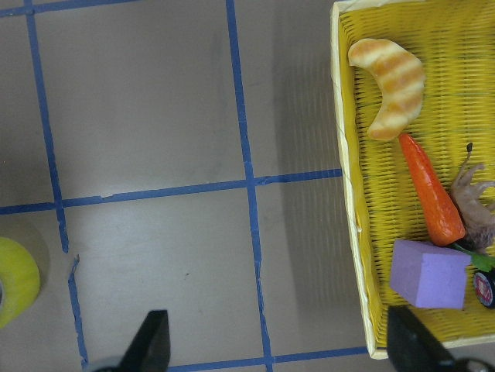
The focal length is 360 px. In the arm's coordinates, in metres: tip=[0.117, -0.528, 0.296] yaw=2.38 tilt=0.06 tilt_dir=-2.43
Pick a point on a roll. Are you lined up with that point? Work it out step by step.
Roll: pixel (19, 273)
Spot straight below the gripper: (259, 223)
Offset right in the picture ≈ -0.290 m
Offset up in the picture ≈ -0.051 m
Picture right, in the arm's axes = (cos(yaw), sin(yaw)) = (cos(2.38), sin(2.38)) = (-0.724, 0.690)
Picture up, in the arm's axes = (-sin(yaw), cos(yaw)) = (-0.690, -0.724)
Move = offset right * picture right + offset up * picture up = -0.290 * (-0.724, 0.690) + (-0.051) * (-0.690, -0.724) = (0.245, -0.163) m
Target = tip + move = (0.117, -0.528) + (0.245, -0.163) = (0.362, -0.691) m
Length of the move = sqrt(0.245^2 + (-0.163)^2) = 0.294 m
Lined up (within 0.02 m)? 0.294 >= 0.02, so no
